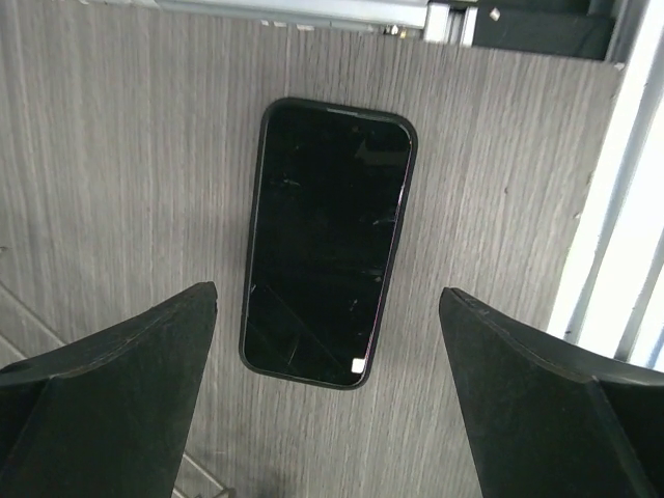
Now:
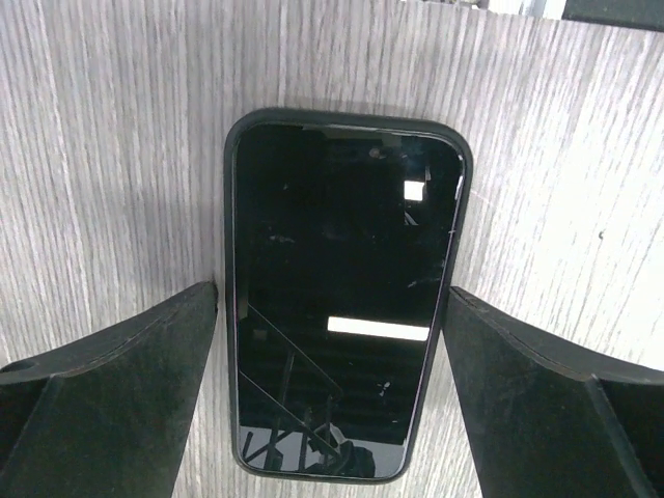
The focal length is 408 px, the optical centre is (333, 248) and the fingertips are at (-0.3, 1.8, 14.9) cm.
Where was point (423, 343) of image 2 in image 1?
[382, 269]
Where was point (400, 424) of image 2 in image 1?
[364, 336]
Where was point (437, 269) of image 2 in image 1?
[393, 212]
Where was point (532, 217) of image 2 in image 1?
[455, 176]
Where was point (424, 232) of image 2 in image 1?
[385, 185]
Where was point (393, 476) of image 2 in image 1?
[357, 384]
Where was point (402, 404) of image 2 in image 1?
[366, 318]
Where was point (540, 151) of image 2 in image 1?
[455, 129]
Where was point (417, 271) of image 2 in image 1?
[379, 213]
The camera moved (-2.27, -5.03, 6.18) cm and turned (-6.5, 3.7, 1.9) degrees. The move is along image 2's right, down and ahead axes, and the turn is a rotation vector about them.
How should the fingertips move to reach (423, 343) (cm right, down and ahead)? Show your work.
Match in image 1: (382, 269)
Lens distortion: small
Corrected for the turn = (382, 269) rotated by (6.5, -3.7, -1.9) degrees = (355, 221)
Disparity in y = 221 - 343 = -122 px
Pixels from centre = 221 - 248 = -27 px
Depth = (focal length * move down - pixels from centre * move ahead) / disparity = (408 * (-5.03) - (-27) * 6.18) / (-122) = (-2052.24 - (-166.86)) / (-122) = -1885.38 / (-122) = 15.5 cm
Right of the camera = (x - centre x) * depth / focal length = (423 - 333) * 15.5 / 408 = 3.4 cm
Down from the camera = (y - centre y) * depth / focal length = (343 - 248) * 15.5 / 408 = 3.6 cm
From the fingertips = (right, down, depth) - fingertips = (3.4, 3.6, 15.5) - (-0.3, 1.8, 14.9) = (3.7, 1.8, 0.6) cm
Between the fingers? maybe
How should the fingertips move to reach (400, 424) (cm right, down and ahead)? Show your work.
Match in image 1: (364, 336)
Lens distortion: small
Corrected for the turn = (364, 336) rotated by (6.5, -3.7, -1.9) degrees = (339, 288)
Disparity in y = 288 - 424 = -136 px
Pixels from centre = 288 - 248 = 40 px
Depth = (focal length * move down - pixels from centre * move ahead) / disparity = (408 * (-5.03) - 40 * 6.18) / (-136) = (-2052.24 - 247.2) / (-136) = -2299.44 / (-136) = 16.9 cm
Right of the camera = (x - centre x) * depth / focal length = (400 - 333) * 16.9 / 408 = 2.8 cm
Down from the camera = (y - centre y) * depth / focal length = (424 - 248) * 16.9 / 408 = 7.3 cm
From the fingertips = (right, down, depth) - fingertips = (2.8, 7.3, 16.9) - (-0.3, 1.8, 14.9) = (3.1, 5.5, 2.0) cm
Between the fingers? no
